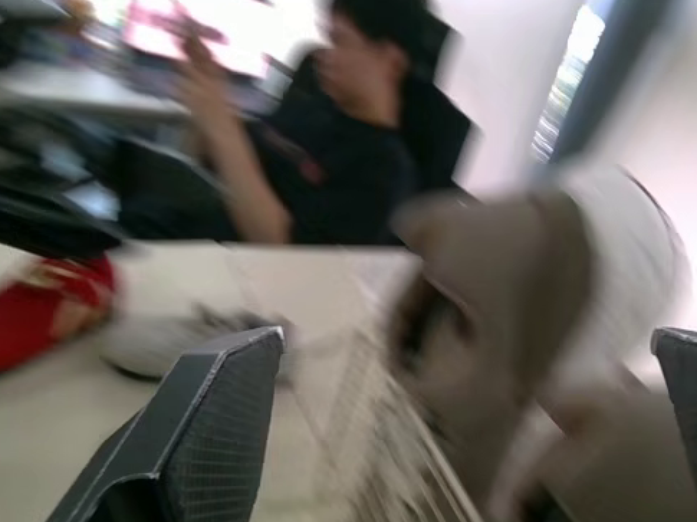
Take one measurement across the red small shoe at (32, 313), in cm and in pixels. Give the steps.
Actual size ≈ 6.2 cm
Endpoints: (16, 281), (50, 348)
Apparent size = √((50 − 16)² + (348 − 281)²) = 75 px
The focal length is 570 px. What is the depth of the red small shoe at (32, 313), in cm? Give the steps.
Depth = focal length × actual size ÷ apparent size = 570 × 6.2 ÷ 75 = 47.1 cm
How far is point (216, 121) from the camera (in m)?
0.908
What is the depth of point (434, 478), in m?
0.276
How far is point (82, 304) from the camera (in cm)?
50.6
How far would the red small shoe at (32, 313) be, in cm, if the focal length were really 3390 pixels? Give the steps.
Depth = focal length × actual size ÷ apparent size = 3390 × 6.2 ÷ 75 = 280.2 cm
